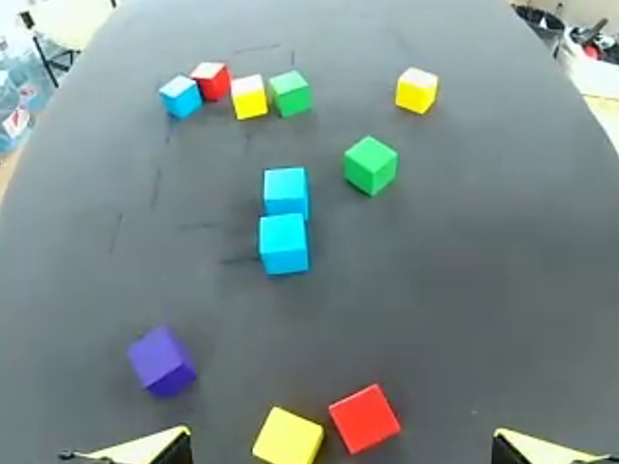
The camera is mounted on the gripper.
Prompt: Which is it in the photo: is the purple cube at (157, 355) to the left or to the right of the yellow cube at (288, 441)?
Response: left

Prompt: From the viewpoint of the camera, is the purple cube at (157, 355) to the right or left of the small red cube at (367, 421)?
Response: left

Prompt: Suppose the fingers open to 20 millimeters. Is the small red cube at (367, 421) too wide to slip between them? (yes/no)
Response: yes

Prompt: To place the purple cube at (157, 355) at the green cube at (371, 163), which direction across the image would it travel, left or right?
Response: right

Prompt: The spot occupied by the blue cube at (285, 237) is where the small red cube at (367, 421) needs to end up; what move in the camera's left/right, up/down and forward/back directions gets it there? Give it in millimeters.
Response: left by 52 millimeters, then up by 107 millimeters, then forward by 56 millimeters

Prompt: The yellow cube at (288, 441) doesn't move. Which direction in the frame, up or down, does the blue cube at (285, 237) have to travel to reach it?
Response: down

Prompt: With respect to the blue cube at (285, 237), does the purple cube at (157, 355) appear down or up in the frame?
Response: down

